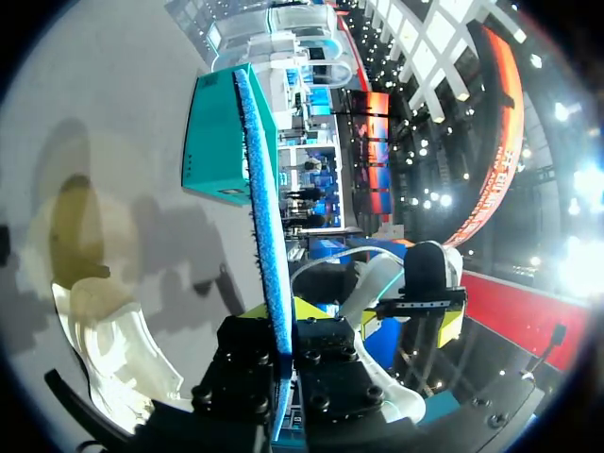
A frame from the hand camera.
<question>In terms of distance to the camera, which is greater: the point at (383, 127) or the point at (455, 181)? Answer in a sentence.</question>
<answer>Between the point at (383, 127) and the point at (455, 181), the object deeper in the scene is the point at (383, 127).</answer>
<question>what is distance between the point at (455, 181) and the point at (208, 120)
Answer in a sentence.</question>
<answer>The point at (455, 181) and the point at (208, 120) are 5.40 m apart.</answer>
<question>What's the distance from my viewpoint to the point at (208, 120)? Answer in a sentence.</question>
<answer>In camera coordinates, the point at (208, 120) has a depth of 0.35 m.</answer>
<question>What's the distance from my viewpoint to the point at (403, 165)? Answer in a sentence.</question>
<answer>Looking through the camera, the point at (403, 165) is about 5.88 m away.</answer>
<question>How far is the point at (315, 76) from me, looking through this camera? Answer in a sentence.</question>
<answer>In this image, the depth of the point at (315, 76) is roughly 4.73 m.</answer>
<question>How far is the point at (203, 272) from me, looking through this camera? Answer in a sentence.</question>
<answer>The depth at the point at (203, 272) is 0.43 m.</answer>
